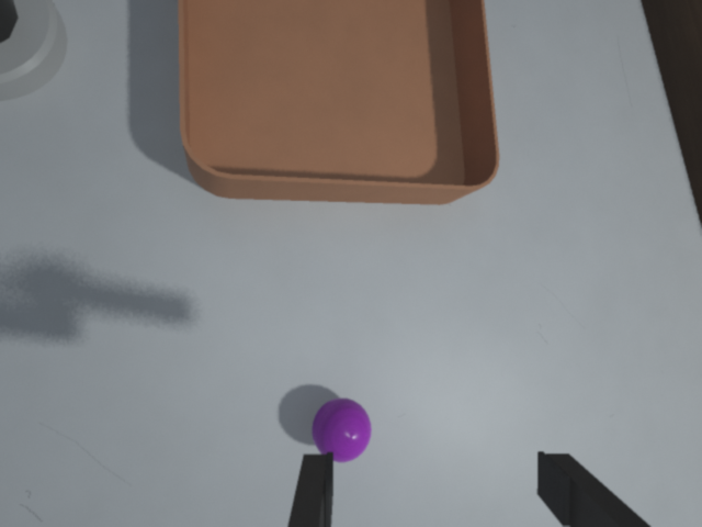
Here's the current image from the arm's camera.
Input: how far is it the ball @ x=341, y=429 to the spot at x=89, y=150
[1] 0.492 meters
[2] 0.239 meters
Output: [2]
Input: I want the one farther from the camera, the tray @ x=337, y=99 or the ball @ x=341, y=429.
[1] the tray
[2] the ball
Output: [1]
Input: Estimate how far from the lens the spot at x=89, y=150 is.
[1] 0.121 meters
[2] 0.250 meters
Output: [2]
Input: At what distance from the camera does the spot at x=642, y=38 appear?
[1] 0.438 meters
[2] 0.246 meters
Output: [1]
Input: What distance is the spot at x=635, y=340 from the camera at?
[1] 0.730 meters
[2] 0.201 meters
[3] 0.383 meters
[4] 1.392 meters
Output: [3]
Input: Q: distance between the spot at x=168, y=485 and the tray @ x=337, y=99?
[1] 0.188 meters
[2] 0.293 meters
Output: [2]
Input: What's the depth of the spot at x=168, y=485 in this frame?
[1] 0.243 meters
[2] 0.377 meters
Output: [1]
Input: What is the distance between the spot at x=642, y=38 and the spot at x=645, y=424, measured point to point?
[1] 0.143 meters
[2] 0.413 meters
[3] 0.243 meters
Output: [2]
